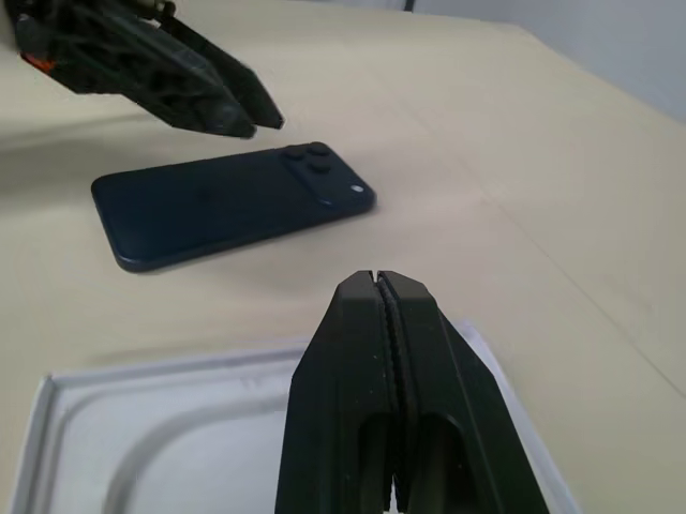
The spot at [178, 84] is how far from the camera, in metres?
Answer:
About 0.15 m.
Tell me how far into the scene the spot at [655, 303] sits, measured from the camera. [metres]
Answer:
About 0.24 m.
What distance separates the spot at [479, 203] from the camera, in metres?
Answer:
About 0.29 m.
Does the spot at [485, 399] lie farther from the camera than the spot at [624, 291]? Reply YES or NO.
Answer:
NO.
Out of the spot at [188, 73] and the spot at [254, 272], which one is the farther away?
Answer:
The spot at [254, 272].
How far are the spot at [624, 291] and the spot at [485, 399] from each other, in metres?
Answer:
About 0.23 m.
How much is the distance from the spot at [188, 73] to the spot at [479, 203], in metres?
Answer:
About 0.21 m.
